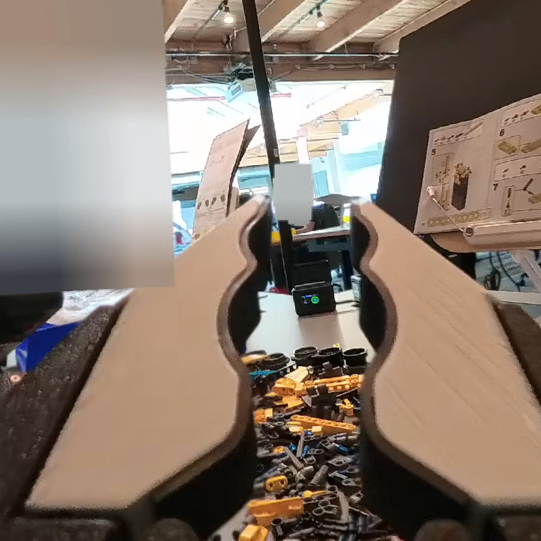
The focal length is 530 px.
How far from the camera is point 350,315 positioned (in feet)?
2.98

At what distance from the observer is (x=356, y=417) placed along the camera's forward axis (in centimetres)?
46.4

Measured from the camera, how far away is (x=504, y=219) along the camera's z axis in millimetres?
489

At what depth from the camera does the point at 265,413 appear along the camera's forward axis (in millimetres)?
500

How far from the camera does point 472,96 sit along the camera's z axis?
0.56 m

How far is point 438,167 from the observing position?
589mm

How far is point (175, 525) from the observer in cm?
6.2

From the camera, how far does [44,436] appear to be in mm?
75
